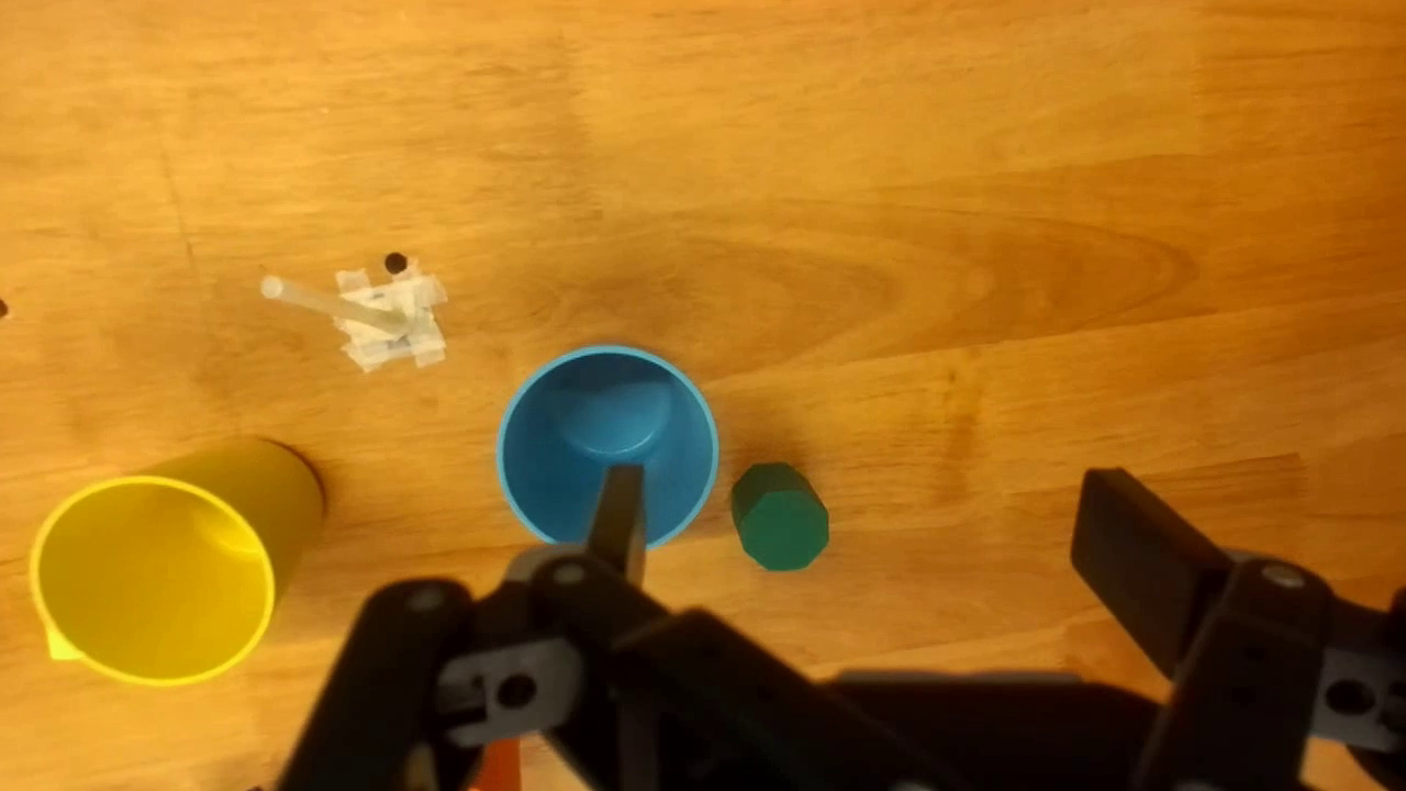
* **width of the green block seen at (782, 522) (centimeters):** 4
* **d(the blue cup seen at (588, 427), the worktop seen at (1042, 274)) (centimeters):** 22
